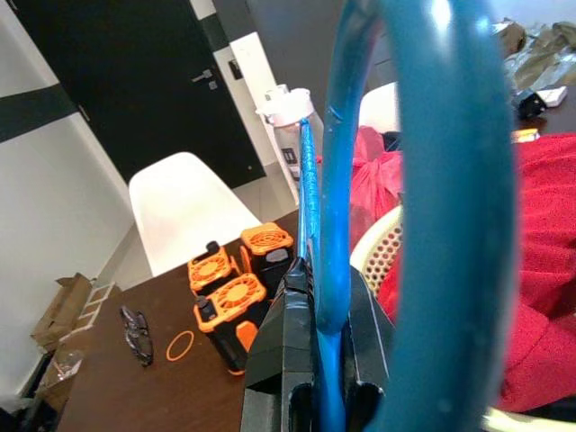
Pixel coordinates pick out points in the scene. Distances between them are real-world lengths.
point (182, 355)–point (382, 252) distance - 303 mm
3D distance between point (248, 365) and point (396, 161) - 450 mm
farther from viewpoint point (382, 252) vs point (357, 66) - Point (382, 252)
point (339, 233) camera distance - 69 mm
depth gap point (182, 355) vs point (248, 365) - 418 mm
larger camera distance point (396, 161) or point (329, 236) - Point (396, 161)
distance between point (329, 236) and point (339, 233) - 2 mm
